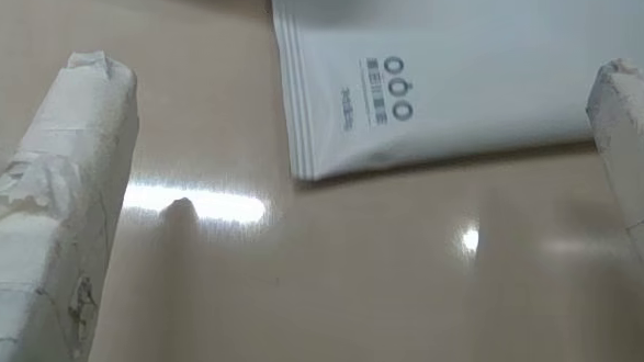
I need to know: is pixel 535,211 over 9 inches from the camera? no
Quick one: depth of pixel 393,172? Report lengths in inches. 6.2 inches
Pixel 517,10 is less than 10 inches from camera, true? yes
